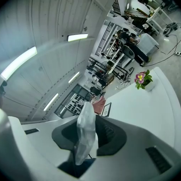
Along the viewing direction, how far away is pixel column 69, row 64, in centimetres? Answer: 268.5 centimetres
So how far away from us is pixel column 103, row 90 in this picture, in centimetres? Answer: 447.7 centimetres
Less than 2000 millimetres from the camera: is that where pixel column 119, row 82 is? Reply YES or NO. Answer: NO
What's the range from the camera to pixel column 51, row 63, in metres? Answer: 1.685 metres
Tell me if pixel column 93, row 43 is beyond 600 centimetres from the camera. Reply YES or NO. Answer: NO
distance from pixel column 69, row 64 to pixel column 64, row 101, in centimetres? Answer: 297.1 centimetres
